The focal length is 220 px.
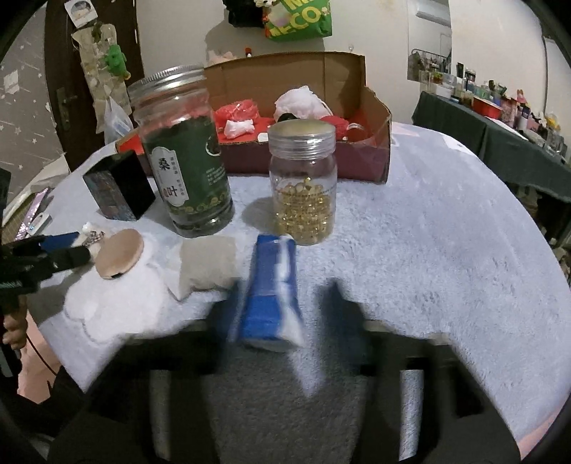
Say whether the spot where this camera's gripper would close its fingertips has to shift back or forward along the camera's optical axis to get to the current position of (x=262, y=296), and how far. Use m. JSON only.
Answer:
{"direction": "back", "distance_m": 0.023}

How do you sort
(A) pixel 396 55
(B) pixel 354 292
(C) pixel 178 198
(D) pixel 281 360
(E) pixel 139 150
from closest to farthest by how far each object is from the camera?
(D) pixel 281 360
(B) pixel 354 292
(C) pixel 178 198
(E) pixel 139 150
(A) pixel 396 55

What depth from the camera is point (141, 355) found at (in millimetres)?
60

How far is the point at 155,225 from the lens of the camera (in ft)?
0.60

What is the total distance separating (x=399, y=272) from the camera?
0.415 feet

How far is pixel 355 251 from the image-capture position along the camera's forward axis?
144 millimetres

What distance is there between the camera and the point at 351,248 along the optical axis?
0.480 ft

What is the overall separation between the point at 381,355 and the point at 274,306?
0.181 ft

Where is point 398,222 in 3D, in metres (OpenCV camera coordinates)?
(0.092, -0.004, 0.161)

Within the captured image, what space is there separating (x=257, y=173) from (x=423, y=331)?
0.21 meters

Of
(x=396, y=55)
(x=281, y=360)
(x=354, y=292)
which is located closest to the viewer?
(x=281, y=360)

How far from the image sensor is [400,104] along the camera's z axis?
1008 millimetres

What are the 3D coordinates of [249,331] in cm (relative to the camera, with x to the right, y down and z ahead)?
(-1.6, 4.8, 9.4)

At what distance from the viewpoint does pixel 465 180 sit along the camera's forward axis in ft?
0.69

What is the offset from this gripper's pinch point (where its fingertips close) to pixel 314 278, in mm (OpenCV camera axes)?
(18, -6, 2)

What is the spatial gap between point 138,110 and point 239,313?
0.464 ft

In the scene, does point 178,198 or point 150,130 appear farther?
point 178,198

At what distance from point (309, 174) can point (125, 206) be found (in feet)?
0.61

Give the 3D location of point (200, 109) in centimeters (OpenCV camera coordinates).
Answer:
(-5.4, -7.7, 12.1)

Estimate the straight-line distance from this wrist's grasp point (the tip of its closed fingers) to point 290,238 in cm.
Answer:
3.3

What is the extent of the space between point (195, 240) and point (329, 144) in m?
0.12

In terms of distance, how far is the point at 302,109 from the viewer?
12.24 inches

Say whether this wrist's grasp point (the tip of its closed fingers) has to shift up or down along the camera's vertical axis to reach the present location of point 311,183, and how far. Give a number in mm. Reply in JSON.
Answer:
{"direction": "up", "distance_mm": 62}

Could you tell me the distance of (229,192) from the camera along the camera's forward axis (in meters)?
0.18

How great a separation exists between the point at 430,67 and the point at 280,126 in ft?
4.45

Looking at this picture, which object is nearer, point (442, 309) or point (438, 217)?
point (442, 309)

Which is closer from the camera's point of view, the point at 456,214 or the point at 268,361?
the point at 268,361
